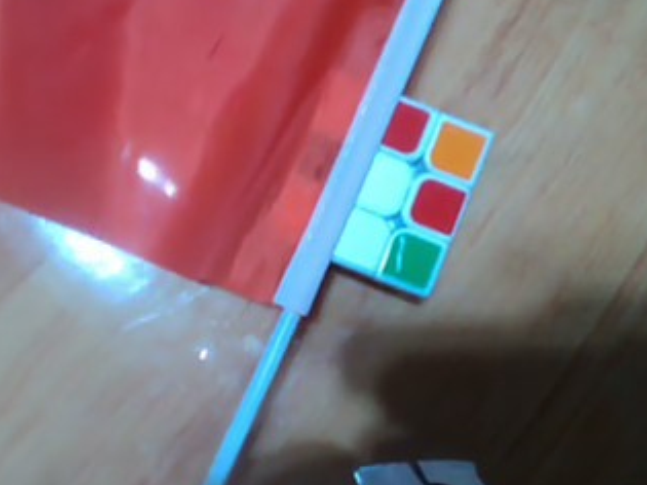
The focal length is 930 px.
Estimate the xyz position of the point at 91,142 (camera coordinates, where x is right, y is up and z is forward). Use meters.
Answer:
(-0.083, 0.036, 0.331)

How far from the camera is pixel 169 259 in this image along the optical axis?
0.34 meters

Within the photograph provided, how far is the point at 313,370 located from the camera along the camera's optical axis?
1.123 feet

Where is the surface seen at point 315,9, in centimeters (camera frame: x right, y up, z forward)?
(-0.3, 8.2, 33.1)

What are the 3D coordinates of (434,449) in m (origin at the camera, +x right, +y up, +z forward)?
(0.041, -0.077, 0.346)

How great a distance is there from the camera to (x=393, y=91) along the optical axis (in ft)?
0.94

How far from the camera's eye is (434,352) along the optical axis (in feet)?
1.14

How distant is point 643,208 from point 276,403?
154mm

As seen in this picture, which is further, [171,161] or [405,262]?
[171,161]

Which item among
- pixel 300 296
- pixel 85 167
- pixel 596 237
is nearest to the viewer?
pixel 300 296

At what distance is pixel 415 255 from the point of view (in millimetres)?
290

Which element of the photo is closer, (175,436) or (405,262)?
(405,262)

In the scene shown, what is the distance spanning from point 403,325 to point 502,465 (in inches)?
2.52

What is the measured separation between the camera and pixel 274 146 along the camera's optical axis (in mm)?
310

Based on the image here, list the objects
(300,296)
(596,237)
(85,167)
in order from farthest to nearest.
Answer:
(596,237), (85,167), (300,296)

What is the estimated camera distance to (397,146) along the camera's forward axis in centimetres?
28.9

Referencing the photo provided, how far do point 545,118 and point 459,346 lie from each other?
8.9 cm

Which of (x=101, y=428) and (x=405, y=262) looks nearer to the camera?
(x=405, y=262)

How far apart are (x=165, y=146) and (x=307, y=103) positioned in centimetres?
6.5

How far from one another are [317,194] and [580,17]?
134mm

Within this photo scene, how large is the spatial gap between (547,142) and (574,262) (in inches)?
1.77

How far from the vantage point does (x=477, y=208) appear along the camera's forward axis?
349 mm

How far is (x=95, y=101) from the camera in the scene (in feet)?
1.08
